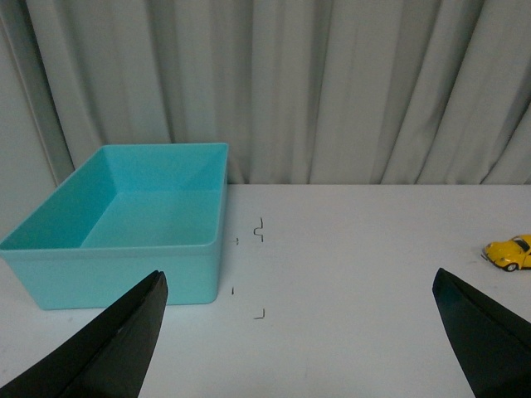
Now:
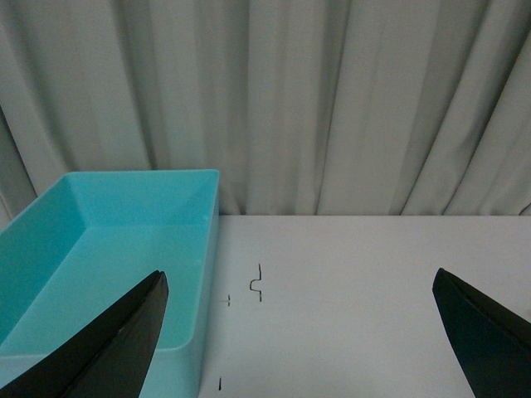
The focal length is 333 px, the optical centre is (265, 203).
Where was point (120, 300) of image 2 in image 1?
on the gripper
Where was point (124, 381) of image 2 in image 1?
on the gripper
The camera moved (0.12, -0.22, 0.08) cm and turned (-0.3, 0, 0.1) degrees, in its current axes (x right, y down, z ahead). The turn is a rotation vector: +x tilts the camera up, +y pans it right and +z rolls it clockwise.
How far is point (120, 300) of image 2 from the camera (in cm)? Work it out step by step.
Same point in image 1: it moves with the camera, so can't triangulate
Depth ≈ 8.3 cm
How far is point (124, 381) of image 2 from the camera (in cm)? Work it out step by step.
Same point in image 1: it moves with the camera, so can't triangulate
Depth ≈ 7.7 cm
